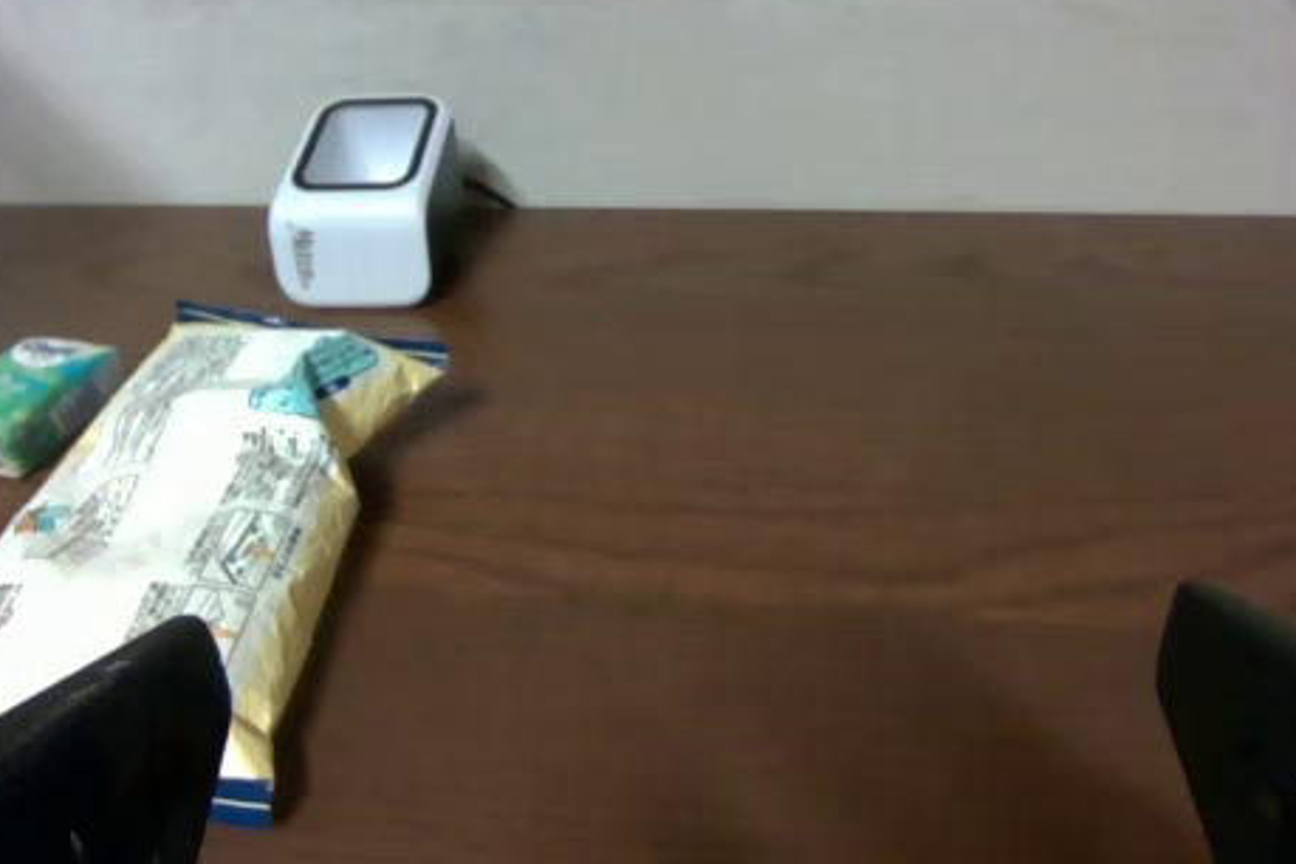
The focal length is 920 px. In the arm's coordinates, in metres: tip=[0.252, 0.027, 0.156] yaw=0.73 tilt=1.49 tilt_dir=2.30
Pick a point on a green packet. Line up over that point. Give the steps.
Green packet: pixel (12, 410)
Going straight down, the gripper lands: below the image
Error right in the image ≈ -0.285 m
Error up in the image ≈ 0.255 m
Image right, in the arm's axes = (cos(yaw), sin(yaw)) = (cos(0.73), sin(0.73)) = (0.745, 0.667)
Image up, in the arm's axes = (-sin(yaw), cos(yaw)) = (-0.667, 0.745)
Move = error right × image right + error up × image up = -0.285 × (0.745, 0.667) + 0.255 × (-0.667, 0.745) = (-0.382, 0.000) m
New position = tip + move = (0.252, 0.027) + (-0.382, 0.000) = (-0.130, 0.027) m
Distance to move = √((-0.382)² + 0.000²) = 0.382 m
Lined up to begin with (within 0.02 m)? 0.382 ≥ 0.02, so no
